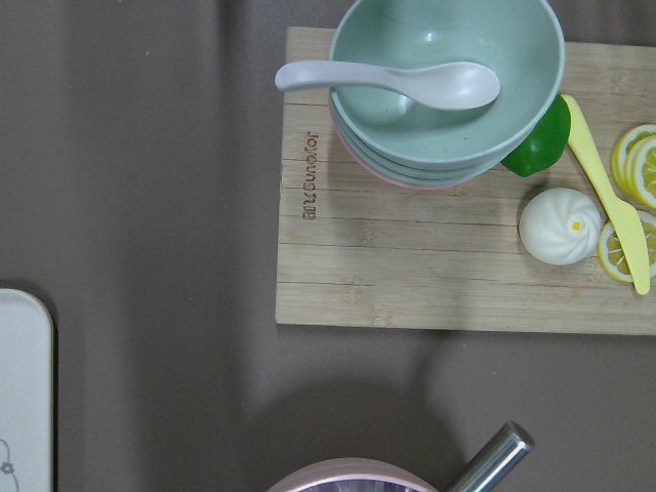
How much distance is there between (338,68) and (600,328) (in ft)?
0.978

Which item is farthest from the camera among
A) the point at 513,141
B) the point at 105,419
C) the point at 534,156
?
the point at 105,419

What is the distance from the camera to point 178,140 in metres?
0.390

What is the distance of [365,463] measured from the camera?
32.8cm

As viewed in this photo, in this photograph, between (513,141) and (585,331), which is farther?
(585,331)

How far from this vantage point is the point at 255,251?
1.280 ft

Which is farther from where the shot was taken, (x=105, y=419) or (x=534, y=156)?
(x=105, y=419)

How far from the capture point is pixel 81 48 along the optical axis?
0.389 meters

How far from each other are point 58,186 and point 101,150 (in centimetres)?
4.5

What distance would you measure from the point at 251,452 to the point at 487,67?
34.2 cm

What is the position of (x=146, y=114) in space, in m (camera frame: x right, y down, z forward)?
(-0.151, -0.107, 0.390)

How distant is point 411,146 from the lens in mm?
315

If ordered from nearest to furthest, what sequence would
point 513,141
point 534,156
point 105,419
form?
point 513,141
point 534,156
point 105,419

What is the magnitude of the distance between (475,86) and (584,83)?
140mm

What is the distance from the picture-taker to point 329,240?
37.9cm

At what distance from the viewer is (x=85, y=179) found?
0.387m

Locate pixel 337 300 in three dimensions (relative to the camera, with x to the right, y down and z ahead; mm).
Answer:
(7, 45, 379)

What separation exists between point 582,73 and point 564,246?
15.0cm

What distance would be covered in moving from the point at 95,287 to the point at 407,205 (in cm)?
26.1

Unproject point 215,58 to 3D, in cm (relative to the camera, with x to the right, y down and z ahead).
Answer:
(-9.4, -15.4, 39.2)

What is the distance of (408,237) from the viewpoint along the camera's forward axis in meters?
0.381

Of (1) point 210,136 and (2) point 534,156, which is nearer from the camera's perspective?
(2) point 534,156

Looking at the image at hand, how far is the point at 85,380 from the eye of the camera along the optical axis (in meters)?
0.384
